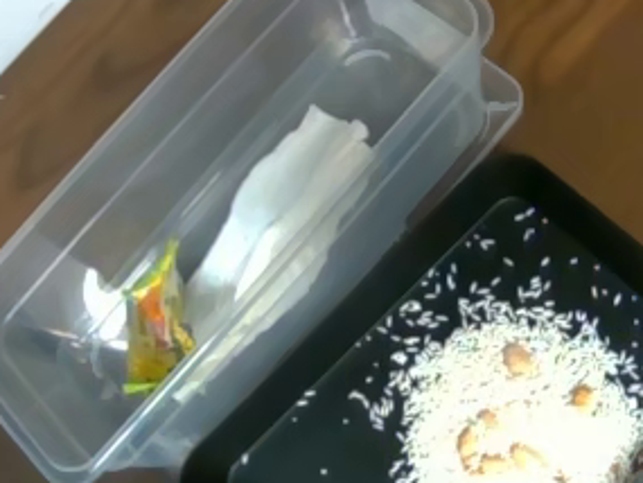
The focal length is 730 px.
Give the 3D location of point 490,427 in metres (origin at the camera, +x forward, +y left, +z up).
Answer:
(0.390, -0.093, -0.102)

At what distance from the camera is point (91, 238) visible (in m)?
0.440

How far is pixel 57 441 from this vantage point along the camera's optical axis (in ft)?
1.223

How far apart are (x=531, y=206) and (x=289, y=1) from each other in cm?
18.7

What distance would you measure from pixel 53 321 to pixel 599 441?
1.061 feet

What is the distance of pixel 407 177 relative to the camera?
1.324ft

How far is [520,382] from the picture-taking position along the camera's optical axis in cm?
39.3

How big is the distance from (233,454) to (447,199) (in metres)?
0.196

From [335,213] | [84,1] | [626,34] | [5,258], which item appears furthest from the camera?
[84,1]

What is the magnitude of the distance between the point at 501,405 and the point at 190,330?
175 mm

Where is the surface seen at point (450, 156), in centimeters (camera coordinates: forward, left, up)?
(43.0, -7.6, 4.9)

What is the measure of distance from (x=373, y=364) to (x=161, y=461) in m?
0.132

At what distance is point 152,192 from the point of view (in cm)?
45.5

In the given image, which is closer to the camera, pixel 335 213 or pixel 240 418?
pixel 335 213

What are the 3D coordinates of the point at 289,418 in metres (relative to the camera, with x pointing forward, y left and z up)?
(0.430, 0.018, -0.105)

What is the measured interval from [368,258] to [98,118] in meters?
0.246

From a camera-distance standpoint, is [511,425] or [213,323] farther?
[213,323]

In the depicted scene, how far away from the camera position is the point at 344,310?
43.5 centimetres

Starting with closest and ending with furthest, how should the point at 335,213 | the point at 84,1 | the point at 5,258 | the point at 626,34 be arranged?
the point at 335,213
the point at 5,258
the point at 626,34
the point at 84,1

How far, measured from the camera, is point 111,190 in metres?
0.434

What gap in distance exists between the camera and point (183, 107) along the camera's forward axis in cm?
43.8

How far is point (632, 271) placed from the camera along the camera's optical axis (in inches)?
15.37

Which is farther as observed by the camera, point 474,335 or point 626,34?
point 626,34
